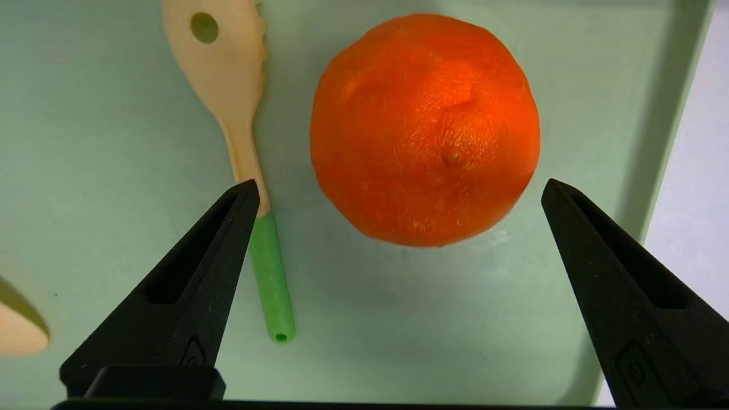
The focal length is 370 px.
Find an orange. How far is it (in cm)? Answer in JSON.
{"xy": [424, 132], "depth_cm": 9.0}
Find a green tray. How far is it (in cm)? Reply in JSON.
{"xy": [446, 325], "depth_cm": 19.8}
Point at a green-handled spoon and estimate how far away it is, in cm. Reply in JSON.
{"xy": [213, 27], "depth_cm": 13.3}
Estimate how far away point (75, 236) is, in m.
0.181
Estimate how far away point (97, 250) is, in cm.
18.4
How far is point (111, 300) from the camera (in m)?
0.194
